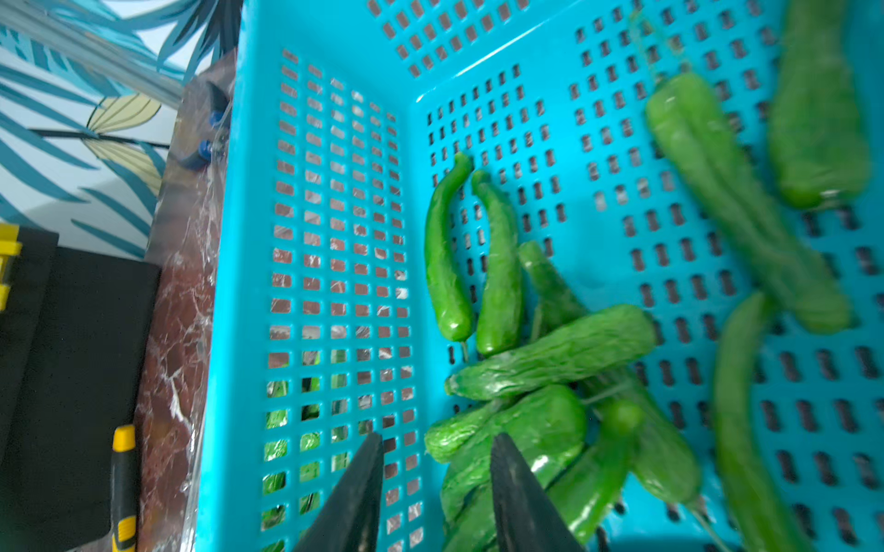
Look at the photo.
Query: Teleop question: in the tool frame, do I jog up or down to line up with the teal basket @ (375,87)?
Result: up
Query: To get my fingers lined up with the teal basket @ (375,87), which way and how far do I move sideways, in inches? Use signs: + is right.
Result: -1.7
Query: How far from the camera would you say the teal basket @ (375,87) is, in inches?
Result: 8.5
